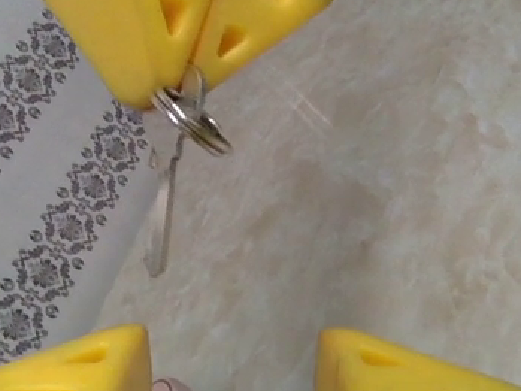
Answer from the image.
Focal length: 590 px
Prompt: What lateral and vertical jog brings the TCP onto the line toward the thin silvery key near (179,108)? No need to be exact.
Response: Move 1 centimetre to the left and 4 centimetres up.

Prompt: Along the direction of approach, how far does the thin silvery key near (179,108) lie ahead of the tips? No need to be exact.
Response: The thin silvery key near (179,108): 2 centimetres.

